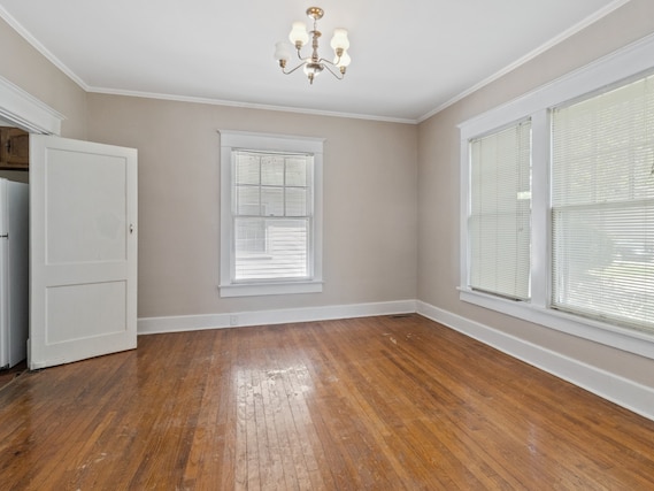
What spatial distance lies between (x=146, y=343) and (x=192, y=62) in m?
2.97

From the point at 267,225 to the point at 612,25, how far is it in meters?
3.86

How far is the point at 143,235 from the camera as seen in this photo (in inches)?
175

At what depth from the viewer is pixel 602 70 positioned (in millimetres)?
2648

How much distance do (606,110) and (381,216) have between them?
2956 millimetres

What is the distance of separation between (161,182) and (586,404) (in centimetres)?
469

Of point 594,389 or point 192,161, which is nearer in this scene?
point 594,389

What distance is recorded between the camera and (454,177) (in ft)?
14.8

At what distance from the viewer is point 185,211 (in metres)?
4.55

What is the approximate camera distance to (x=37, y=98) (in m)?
3.30

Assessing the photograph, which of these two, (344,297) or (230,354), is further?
(344,297)

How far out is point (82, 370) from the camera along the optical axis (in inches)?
132

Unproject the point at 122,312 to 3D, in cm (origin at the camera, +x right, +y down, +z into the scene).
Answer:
(-210, 68, 385)

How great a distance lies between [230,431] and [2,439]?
1.33 m

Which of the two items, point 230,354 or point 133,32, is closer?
point 133,32

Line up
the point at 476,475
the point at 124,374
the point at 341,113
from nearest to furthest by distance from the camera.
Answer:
the point at 476,475 → the point at 124,374 → the point at 341,113

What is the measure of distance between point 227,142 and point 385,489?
4066 mm

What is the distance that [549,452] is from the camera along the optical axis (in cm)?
202

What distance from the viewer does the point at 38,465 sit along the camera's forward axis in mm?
2002

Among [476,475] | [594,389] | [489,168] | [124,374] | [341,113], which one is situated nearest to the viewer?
[476,475]

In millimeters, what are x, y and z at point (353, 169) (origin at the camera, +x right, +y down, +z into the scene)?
(375, -1063, 5122)

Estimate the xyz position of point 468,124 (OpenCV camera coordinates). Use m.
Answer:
(1.64, -1.40, 4.18)

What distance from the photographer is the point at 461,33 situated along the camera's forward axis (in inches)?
118
